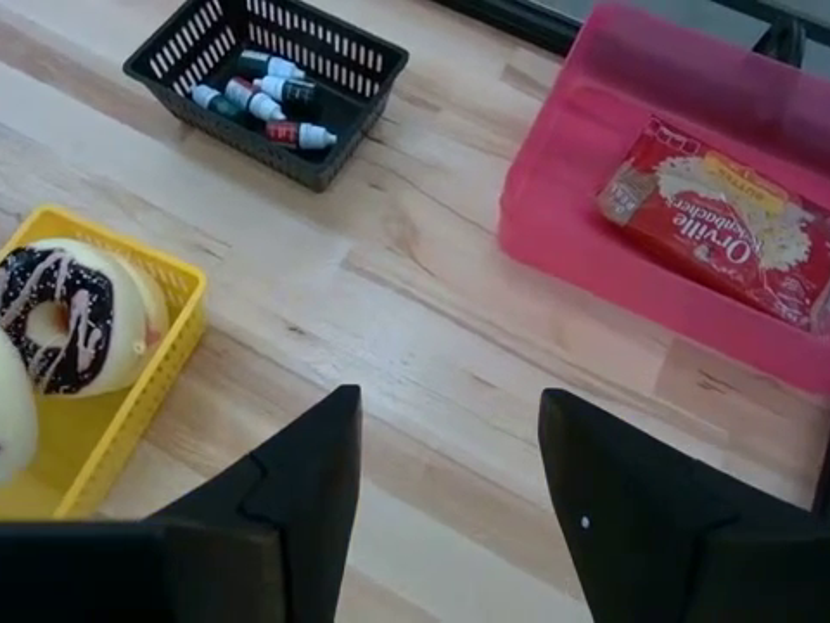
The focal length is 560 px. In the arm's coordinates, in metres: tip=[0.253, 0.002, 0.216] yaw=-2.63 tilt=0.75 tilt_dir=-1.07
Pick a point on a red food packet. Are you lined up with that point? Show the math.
Red food packet: pixel (737, 218)
Going straight down, the gripper lands at: (413, 498)
Error right in the image ≈ 0.219 m
Error up in the image ≈ 0.180 m
Image right, in the arm's axes = (cos(yaw), sin(yaw)) = (cos(-2.63), sin(-2.63)) = (-0.872, -0.490)
Image up, in the arm's axes = (-sin(yaw), cos(yaw)) = (0.490, -0.872)
Move = error right · image right + error up · image up = 0.219 · (-0.872, -0.490) + 0.180 · (0.490, -0.872) = (-0.103, -0.264) m
Target = tip + move = (0.253, 0.002) + (-0.103, -0.264) = (0.150, -0.262) m
Length of the move = √((-0.103)² + (-0.264)²) = 0.283 m
Lined up (within 0.02 m)? 0.283 ≥ 0.02, so no
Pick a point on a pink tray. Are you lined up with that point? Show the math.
Pink tray: pixel (659, 225)
Going straight down, the gripper lands at: (413, 498)
Error right in the image ≈ 0.164 m
Error up in the image ≈ 0.173 m
Image right, in the arm's axes = (cos(yaw), sin(yaw)) = (cos(-2.63), sin(-2.63)) = (-0.872, -0.490)
Image up, in the arm's axes = (-sin(yaw), cos(yaw)) = (0.490, -0.872)
Move = error right · image right + error up · image up = 0.164 · (-0.872, -0.490) + 0.173 · (0.490, -0.872) = (-0.058, -0.231) m
Target = tip + move = (0.253, 0.002) + (-0.058, -0.231) = (0.195, -0.229) m
Length of the move = √((-0.058)² + (-0.231)²) = 0.238 m
Lined up (within 0.02 m)? 0.238 ≥ 0.02, so no
